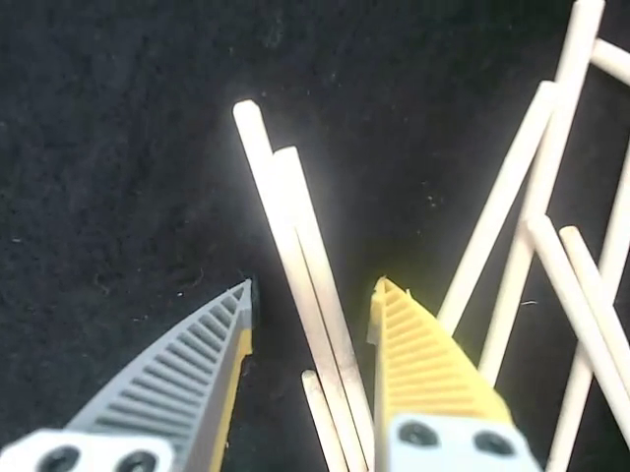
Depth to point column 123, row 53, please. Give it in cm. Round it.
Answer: 10 cm
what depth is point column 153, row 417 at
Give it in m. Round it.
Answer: 0.08 m
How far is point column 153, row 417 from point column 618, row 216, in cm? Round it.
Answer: 12 cm
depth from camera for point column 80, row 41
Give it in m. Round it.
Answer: 0.10 m
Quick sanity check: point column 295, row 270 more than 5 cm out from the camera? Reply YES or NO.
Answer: YES
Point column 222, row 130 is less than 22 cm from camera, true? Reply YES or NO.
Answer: YES
